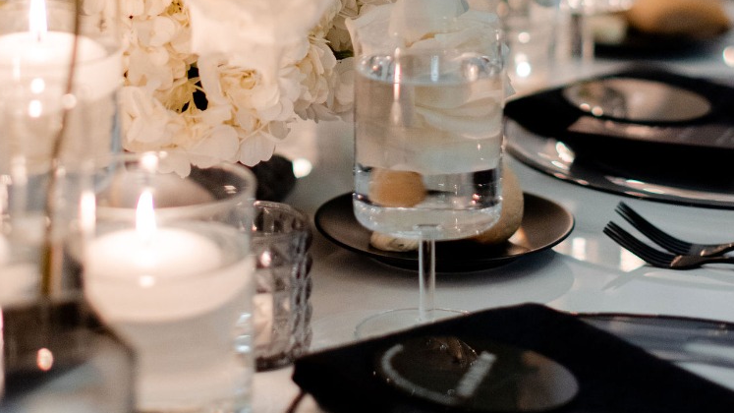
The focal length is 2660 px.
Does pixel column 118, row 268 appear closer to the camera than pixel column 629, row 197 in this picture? Yes.
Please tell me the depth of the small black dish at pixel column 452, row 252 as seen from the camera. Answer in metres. Approximately 1.44 m.
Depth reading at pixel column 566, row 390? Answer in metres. Approximately 1.22 m.
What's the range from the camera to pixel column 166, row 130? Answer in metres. Approximately 1.37 m.
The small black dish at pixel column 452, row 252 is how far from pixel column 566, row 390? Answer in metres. Approximately 0.22 m.
